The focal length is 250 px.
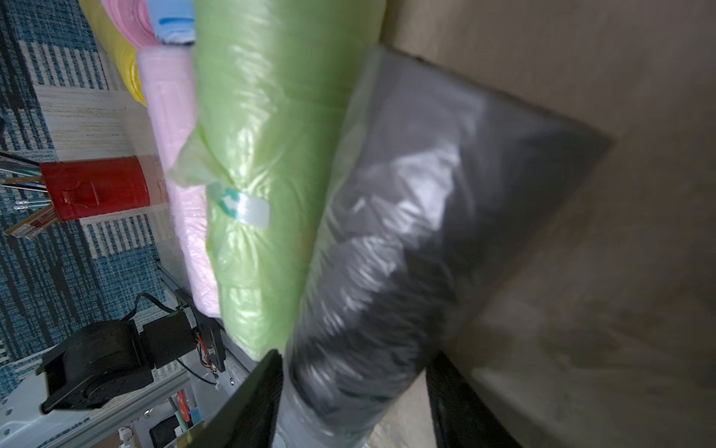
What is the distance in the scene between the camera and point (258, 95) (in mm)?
66

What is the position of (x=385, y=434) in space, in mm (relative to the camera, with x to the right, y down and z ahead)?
(17, 102, 130)

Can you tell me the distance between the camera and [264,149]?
0.233 feet

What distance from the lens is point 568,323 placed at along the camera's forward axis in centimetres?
6.6

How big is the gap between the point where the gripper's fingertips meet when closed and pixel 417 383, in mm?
33

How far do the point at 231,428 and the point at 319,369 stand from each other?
2.9cm

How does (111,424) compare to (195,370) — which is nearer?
(195,370)

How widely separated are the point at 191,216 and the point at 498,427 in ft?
0.497

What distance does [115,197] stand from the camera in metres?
0.432

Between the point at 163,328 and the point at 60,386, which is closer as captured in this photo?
the point at 60,386

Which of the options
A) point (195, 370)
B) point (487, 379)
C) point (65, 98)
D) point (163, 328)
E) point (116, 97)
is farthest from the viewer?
point (65, 98)

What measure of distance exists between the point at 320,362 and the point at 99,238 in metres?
0.719

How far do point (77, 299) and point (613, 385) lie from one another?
2.660 feet

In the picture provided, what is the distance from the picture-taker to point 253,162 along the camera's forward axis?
73 millimetres

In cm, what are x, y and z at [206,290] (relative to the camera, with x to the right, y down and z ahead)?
(-8.6, 3.7, 14.7)

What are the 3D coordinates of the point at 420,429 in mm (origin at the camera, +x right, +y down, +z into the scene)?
(30, 86, 113)

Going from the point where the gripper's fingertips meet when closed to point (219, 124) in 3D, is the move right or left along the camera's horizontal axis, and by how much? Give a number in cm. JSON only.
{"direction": "left", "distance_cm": 4.0}

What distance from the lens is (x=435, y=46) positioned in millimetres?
73

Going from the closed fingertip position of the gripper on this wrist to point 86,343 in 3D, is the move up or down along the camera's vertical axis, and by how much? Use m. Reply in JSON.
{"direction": "down", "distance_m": 0.086}

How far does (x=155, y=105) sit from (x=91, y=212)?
0.453 m

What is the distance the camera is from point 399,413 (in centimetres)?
12.0

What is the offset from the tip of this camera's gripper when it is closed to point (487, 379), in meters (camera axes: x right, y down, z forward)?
(0.045, -0.001, -0.010)

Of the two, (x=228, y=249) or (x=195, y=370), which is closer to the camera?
(x=228, y=249)

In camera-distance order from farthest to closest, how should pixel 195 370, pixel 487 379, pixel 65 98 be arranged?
1. pixel 65 98
2. pixel 195 370
3. pixel 487 379

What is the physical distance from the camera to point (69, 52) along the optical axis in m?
0.501

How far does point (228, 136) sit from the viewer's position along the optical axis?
0.238 feet

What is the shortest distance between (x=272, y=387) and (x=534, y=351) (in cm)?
8.2
